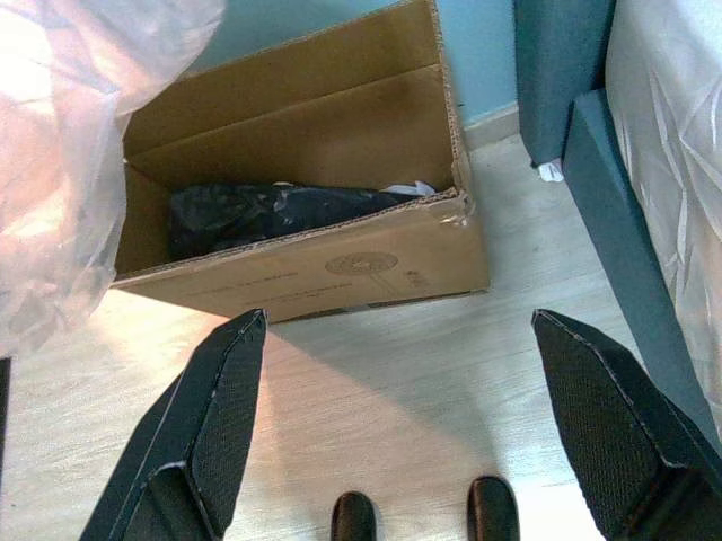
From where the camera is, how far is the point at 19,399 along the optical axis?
0.92 metres

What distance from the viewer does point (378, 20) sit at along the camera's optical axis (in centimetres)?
44.4

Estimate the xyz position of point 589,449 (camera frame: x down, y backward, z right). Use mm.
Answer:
(35, -87, 43)

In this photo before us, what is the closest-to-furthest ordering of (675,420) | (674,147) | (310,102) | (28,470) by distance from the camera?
(675,420) → (674,147) → (310,102) → (28,470)

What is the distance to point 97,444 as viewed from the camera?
32.74 inches

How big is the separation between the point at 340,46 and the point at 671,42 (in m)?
0.29

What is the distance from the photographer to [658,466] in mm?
67

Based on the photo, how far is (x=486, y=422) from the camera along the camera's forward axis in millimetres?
625

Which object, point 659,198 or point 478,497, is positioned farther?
point 478,497

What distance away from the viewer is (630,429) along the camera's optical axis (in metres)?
0.07

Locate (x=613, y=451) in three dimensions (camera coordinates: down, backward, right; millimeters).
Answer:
(32, -79, 44)

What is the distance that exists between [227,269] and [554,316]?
370 millimetres

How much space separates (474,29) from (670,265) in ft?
1.21

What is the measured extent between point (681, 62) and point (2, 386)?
1214mm

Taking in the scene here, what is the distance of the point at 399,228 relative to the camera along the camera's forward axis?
37.6 cm

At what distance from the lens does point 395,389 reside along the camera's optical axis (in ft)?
2.23

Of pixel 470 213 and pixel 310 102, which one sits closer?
pixel 470 213

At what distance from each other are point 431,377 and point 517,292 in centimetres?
17.7

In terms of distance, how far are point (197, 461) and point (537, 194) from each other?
28.57 inches

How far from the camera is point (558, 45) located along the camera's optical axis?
0.50 meters

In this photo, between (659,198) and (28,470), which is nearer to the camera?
(659,198)

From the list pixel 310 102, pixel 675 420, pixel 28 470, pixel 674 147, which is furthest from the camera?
pixel 28 470

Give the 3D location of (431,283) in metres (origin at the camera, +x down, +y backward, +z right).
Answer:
(0.024, -0.585, 0.089)
